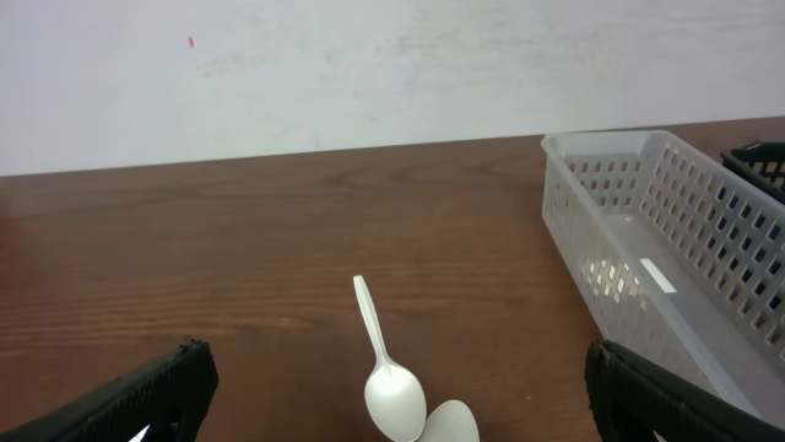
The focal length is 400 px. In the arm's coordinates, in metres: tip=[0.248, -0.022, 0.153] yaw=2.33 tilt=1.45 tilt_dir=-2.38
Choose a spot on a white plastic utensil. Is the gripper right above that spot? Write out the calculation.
White plastic utensil: pixel (454, 411)
Spot straight below the gripper: below the picture
Error right in the picture ≈ 0.033 m
Error up in the picture ≈ 0.084 m
Picture right, in the arm's axes = (cos(yaw), sin(yaw)) = (cos(2.33), sin(2.33)) = (-0.688, 0.725)
Picture up, in the arm's axes = (-sin(yaw), cos(yaw)) = (-0.725, -0.688)
Move = error right * picture right + error up * picture up = 0.033 * (-0.688, 0.725) + 0.084 * (-0.725, -0.688) = (-0.084, -0.034) m
New position = tip + move = (0.248, -0.022) + (-0.084, -0.034) = (0.164, -0.056) m
Length of the move = sqrt((-0.084)^2 + (-0.034)^2) = 0.091 m
Lined up (within 0.02 m)? 0.091 >= 0.02, so no
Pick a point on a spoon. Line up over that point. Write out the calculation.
Spoon: pixel (394, 391)
Spot straight below the gripper: below the picture
Error right in the picture ≈ -0.005 m
Error up in the picture ≈ 0.095 m
Picture right, in the arm's axes = (cos(yaw), sin(yaw)) = (cos(2.33), sin(2.33)) = (-0.688, 0.725)
Picture up, in the arm's axes = (-sin(yaw), cos(yaw)) = (-0.725, -0.688)
Move = error right * picture right + error up * picture up = -0.005 * (-0.688, 0.725) + 0.095 * (-0.725, -0.688) = (-0.065, -0.069) m
New position = tip + move = (0.248, -0.022) + (-0.065, -0.069) = (0.183, -0.091) m
Length of the move = sqrt((-0.065)^2 + (-0.069)^2) = 0.095 m
Lined up before moving (within 0.02 m)? 0.095 >= 0.02, so no
